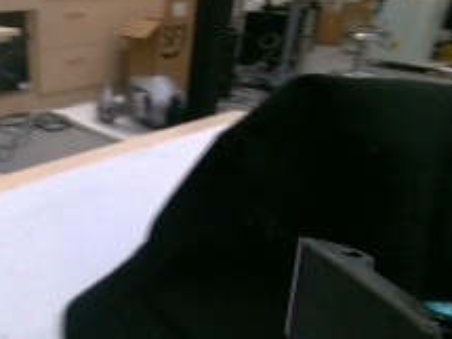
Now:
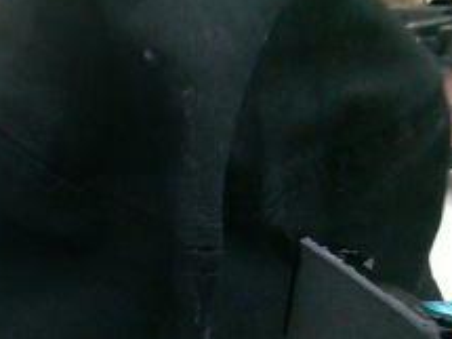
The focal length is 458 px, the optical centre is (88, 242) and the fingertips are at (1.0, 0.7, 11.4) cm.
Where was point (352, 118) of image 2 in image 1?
out of view
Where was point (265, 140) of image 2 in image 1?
[447, 205]
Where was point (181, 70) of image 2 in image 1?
[399, 158]
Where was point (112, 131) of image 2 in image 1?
[335, 192]
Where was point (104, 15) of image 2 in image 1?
[336, 124]
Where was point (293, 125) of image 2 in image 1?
out of view
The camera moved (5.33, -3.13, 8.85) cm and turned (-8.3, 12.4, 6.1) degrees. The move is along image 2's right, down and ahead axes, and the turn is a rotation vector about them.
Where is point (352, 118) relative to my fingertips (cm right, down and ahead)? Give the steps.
Same point in image 1: out of view, so can't triangulate
Depth ≈ 13.5 cm
Right of the camera = (x - centre x) · depth / focal length = (352 - 88) · 13.5 / 458 = 7.8 cm
Down from the camera = (y - centre y) · depth / focal length = (118 - 242) · 13.5 / 458 = -3.7 cm
From the fingertips = (right, down, depth) - fingertips = (7.8, -3.7, 13.5) - (1.0, 0.7, 11.4) = (6.8, -4.4, 2.1) cm
Between the fingers? no
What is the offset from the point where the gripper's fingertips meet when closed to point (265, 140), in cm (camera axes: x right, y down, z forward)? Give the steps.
Same point in image 1: (447, 205)
Lens distortion: too large to triangulate
Depth ≈ 12.9 cm
Right of the camera = (x - centre x) · depth / focal length = (265 - 88) · 12.9 / 458 = 5.0 cm
Down from the camera = (y - centre y) · depth / focal length = (140 - 242) · 12.9 / 458 = -2.9 cm
From the fingertips = (right, down, depth) - fingertips = (5.0, -2.9, 12.9) - (1.0, 0.7, 11.4) = (4.0, -3.6, 1.5) cm
Between the fingers? no
